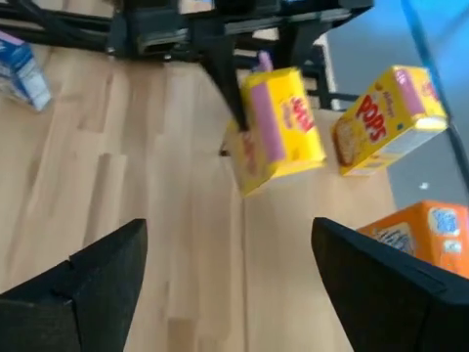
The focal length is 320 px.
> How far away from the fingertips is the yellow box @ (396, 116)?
0.285 meters.
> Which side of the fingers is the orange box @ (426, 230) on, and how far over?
Right by 0.166 meters.
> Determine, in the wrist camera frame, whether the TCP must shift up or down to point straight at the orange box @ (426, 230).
Down.
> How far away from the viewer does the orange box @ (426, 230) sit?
0.249 meters.
